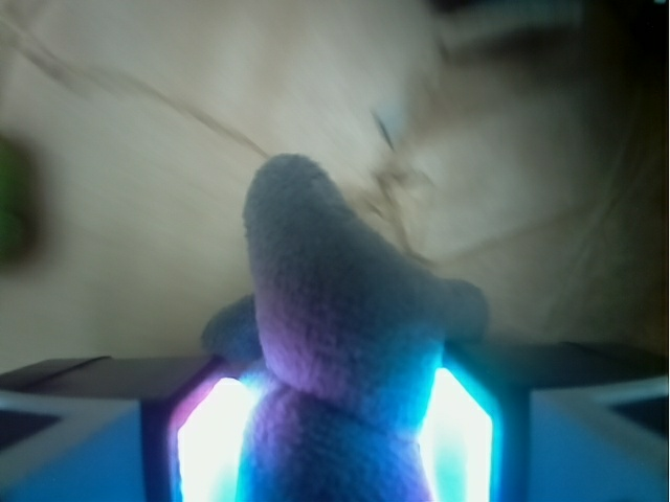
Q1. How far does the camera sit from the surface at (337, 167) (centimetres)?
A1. 8.9 centimetres

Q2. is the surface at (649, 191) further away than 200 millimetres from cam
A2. Nope

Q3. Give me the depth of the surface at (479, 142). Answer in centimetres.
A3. 8.6 centimetres

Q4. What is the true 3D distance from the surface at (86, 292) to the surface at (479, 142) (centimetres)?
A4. 11.1 centimetres

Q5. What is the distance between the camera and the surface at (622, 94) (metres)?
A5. 0.081 metres

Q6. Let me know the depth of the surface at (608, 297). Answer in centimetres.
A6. 8.8 centimetres

